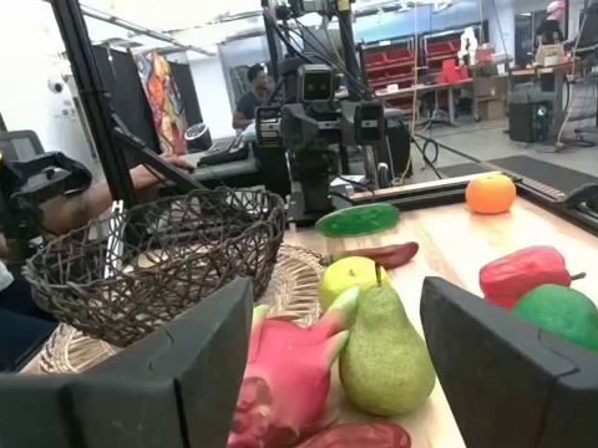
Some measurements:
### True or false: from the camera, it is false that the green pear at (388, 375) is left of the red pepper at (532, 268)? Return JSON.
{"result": "false"}

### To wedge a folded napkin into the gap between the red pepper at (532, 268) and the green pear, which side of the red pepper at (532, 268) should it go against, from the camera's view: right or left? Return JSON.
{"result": "left"}

